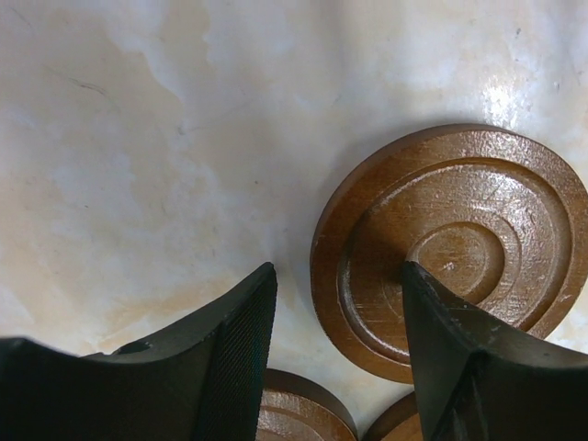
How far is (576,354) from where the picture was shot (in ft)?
0.221

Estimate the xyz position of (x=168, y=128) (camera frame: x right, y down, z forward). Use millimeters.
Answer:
(-40, -30, 134)

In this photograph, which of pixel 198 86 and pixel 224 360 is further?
pixel 198 86

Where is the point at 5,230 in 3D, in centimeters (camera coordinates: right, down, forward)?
(-9.9, 0.3, 14.8)

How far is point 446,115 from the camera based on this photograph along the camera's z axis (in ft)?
0.430

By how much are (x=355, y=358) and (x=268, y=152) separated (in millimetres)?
90

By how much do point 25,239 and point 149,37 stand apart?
8.4cm

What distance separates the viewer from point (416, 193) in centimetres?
13.5

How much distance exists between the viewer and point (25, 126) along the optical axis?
0.134m

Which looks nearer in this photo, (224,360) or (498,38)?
(224,360)

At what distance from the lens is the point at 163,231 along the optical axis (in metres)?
0.148

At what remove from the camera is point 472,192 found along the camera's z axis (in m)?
0.134

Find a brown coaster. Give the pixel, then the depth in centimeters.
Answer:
(484, 211), 13.6 centimeters

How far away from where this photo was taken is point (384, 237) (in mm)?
141

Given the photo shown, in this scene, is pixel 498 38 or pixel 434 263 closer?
pixel 498 38

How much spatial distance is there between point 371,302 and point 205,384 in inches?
3.63

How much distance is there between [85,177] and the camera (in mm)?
140

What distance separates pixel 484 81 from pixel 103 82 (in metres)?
0.122
